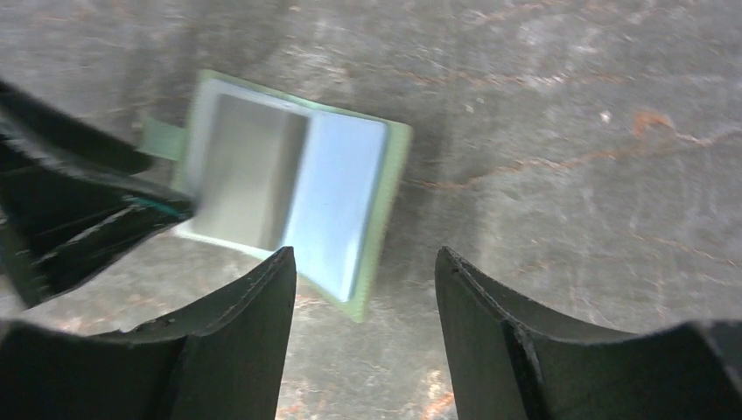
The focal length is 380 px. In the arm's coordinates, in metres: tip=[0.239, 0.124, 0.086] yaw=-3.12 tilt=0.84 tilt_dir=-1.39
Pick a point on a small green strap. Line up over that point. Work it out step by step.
Small green strap: pixel (163, 136)
Spot straight below the gripper: (389, 230)
Gap right in the image: about -0.151 m
Gap up in the image: about 0.060 m
Image right, in the arm's axes = (cos(yaw), sin(yaw)) = (cos(-3.12), sin(-3.12)) = (-1.000, -0.022)
Image up, in the arm's axes = (-sin(yaw), cos(yaw)) = (0.022, -1.000)
Move = gap right * image right + gap up * image up = -0.151 * (-1.000, -0.022) + 0.060 * (0.022, -1.000) = (0.152, -0.057) m
New position = tip + move = (0.239, 0.124) + (0.152, -0.057) = (0.391, 0.067) m
Distance to move = sqrt(0.152^2 + (-0.057)^2) = 0.162 m
Lined up to begin with (within 0.02 m)? 0.162 >= 0.02, so no
